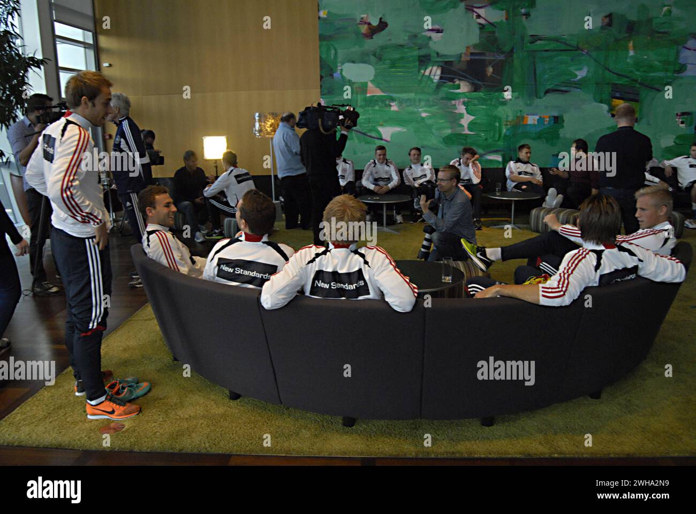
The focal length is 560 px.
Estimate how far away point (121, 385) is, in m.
3.04
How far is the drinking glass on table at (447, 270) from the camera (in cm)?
375.6
